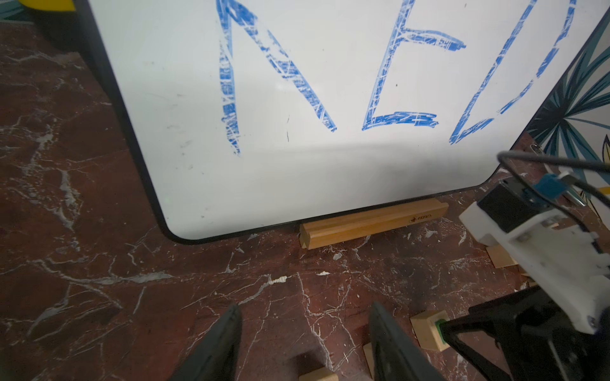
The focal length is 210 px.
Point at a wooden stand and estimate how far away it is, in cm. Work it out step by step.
Position in the image: (373, 224)
Edges: (371, 210), (376, 233)
Apparent size = √((376 - 371)² + (233 - 210)²) = 24 px
Physical size ≈ 2.5 cm
Depth = focal length · physical size / apparent size = 210 · 2.5 / 24 = 21.9 cm
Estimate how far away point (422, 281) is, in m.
0.283
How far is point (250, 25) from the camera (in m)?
0.116
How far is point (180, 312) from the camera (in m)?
0.203
